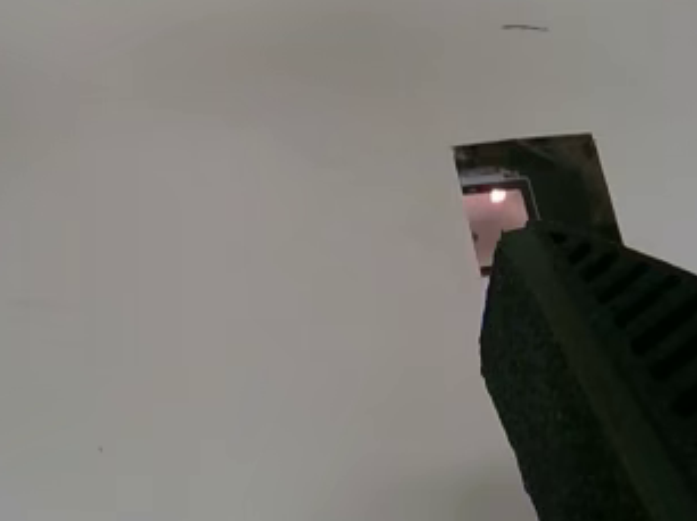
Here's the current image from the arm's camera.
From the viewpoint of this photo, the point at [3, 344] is 34.3 centimeters away.
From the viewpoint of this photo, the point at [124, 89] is 37.7 centimeters away.
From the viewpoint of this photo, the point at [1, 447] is 33.6 centimeters away.
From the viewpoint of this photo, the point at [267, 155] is 38.8 centimeters away.
